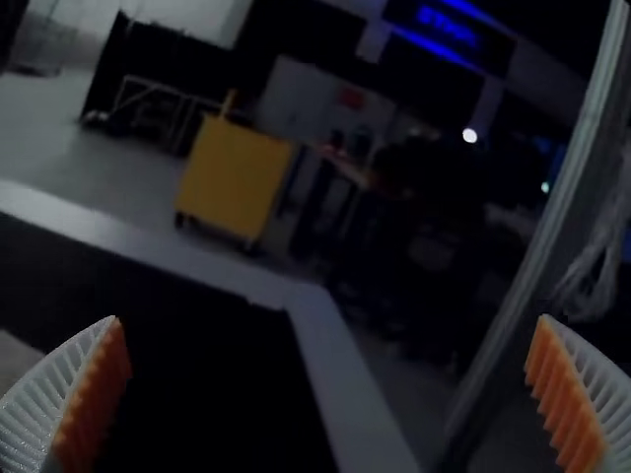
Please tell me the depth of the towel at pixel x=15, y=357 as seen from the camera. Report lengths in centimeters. I'd say 46.3 cm.
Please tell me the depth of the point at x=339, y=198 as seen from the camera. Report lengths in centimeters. I'd say 345.0 cm.
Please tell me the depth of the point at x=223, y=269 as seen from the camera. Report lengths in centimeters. I'd say 107.1 cm.
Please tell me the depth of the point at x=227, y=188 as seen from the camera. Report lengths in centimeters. I'd say 323.4 cm.
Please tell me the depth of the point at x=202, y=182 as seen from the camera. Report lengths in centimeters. I'd say 322.4 cm.
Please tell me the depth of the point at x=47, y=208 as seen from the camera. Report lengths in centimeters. I'd say 94.9 cm.
